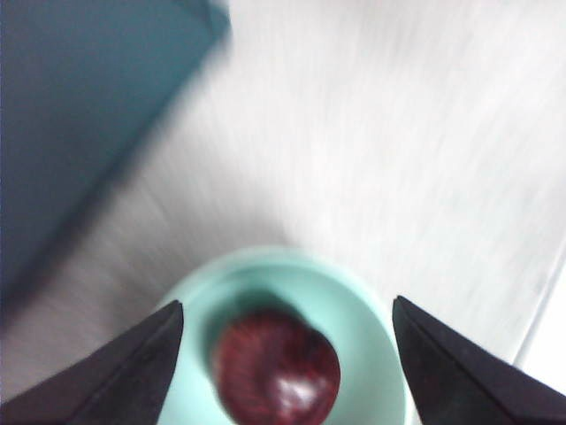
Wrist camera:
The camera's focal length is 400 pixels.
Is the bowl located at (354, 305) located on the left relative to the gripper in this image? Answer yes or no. No.
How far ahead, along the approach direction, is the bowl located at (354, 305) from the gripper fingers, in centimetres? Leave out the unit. 6.9
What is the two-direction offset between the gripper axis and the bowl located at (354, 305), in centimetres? 3.2 to the right, 4.4 down
